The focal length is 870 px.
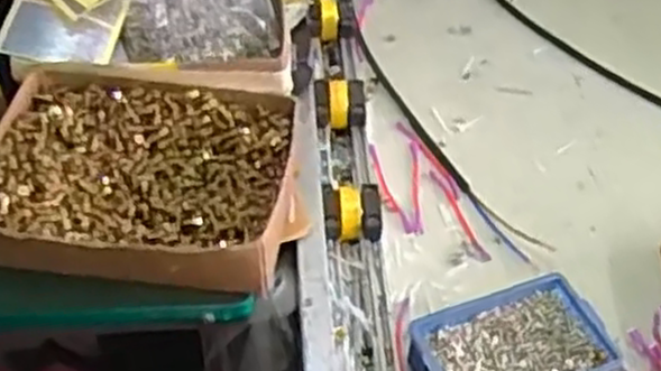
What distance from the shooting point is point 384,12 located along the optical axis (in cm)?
105.8

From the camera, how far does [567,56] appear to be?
1016 millimetres

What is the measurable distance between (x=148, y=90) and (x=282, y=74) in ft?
0.36

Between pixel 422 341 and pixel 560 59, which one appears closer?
pixel 422 341

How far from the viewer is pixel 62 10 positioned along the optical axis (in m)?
0.76

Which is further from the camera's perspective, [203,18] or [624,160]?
[624,160]

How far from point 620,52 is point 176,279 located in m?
0.65

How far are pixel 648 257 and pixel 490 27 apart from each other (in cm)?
38.6

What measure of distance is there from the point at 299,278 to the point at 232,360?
79mm

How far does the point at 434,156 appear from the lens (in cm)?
89.4

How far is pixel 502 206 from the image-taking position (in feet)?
2.76

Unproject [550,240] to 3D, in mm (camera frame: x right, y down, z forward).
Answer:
(205, 51, 798)

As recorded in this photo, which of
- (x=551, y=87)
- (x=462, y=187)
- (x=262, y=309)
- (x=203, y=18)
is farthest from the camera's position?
(x=551, y=87)

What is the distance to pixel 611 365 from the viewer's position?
647 mm

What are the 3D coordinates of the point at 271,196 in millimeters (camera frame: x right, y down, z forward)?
(-43, 9, 657)

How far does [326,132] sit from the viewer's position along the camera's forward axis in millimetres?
855

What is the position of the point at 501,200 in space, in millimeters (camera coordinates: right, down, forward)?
(168, 14, 849)

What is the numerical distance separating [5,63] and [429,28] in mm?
491

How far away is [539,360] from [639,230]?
0.712 feet

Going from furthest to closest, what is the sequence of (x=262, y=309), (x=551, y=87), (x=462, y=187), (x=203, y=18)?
(x=551, y=87) → (x=462, y=187) → (x=203, y=18) → (x=262, y=309)

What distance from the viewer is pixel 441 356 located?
65.6 cm

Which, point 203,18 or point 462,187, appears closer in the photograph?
point 203,18

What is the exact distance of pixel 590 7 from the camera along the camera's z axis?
1.08 metres
